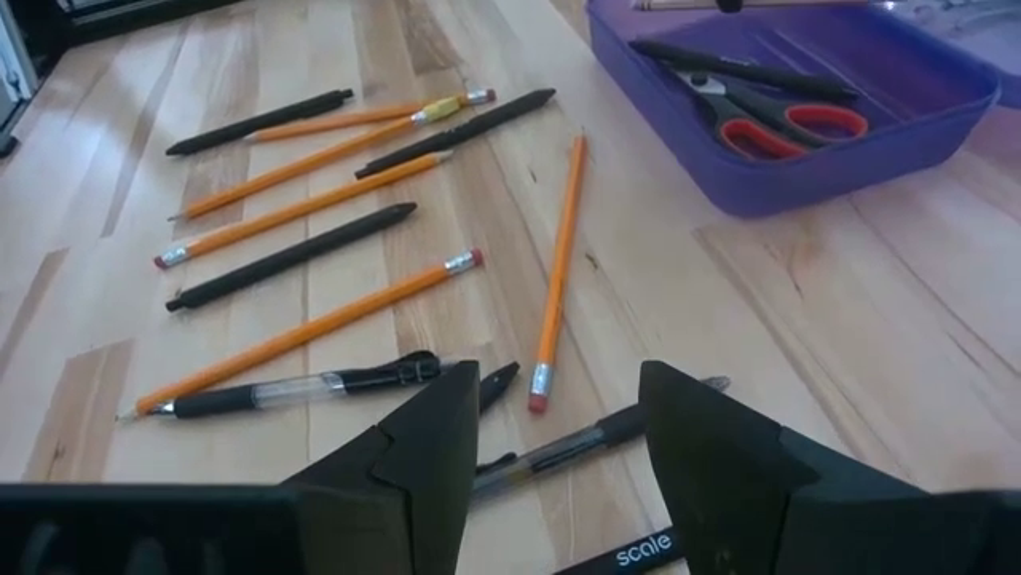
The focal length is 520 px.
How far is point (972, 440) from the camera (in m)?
0.178
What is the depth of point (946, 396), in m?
0.189
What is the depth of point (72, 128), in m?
0.438
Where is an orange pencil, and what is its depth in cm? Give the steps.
Position in the image: (458, 264)
Opposite edges: (119, 418), (480, 253)
Apparent span = √((480 − 119)² + (418 − 253)²) = 397 px
Actual span ≈ 18.7 cm
Depth = focal length × actual span ÷ apparent span = 520 × 18.7 ÷ 397 = 24.5 cm
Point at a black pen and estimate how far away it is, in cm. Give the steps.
Position in the image: (530, 103)
Opposite edges: (358, 177), (554, 92)
Apparent span = √((554 − 358)² + (177 − 92)²) = 214 px
Actual span ≈ 14.2 cm
Depth = focal length × actual span ÷ apparent span = 520 × 14.2 ÷ 214 = 34.5 cm
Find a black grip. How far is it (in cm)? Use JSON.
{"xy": [228, 400], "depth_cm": 22.8}
